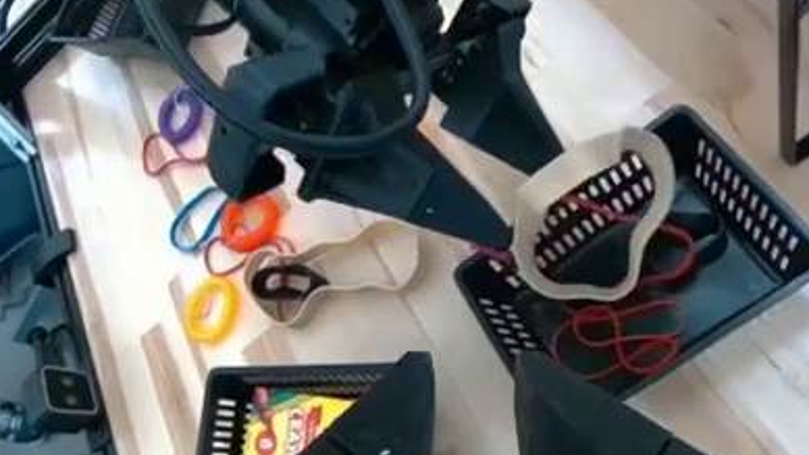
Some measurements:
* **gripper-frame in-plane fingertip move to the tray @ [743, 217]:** 16.5 cm right and 4.6 cm down
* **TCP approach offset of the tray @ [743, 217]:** 24.6 cm
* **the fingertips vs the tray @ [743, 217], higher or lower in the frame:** lower
